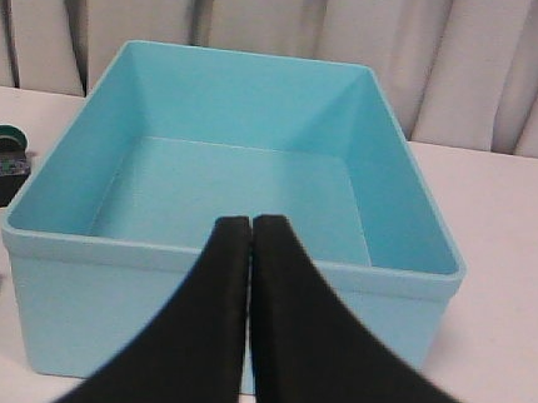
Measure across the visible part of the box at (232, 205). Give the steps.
Real span ~ 24.3 cm
Edges: (7, 212), (431, 199)
Span in the image = sqrt((431 - 7)**2 + (212 - 199)**2) = 424 px
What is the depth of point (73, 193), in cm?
42.2
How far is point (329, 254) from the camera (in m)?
0.475
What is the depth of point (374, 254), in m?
0.464
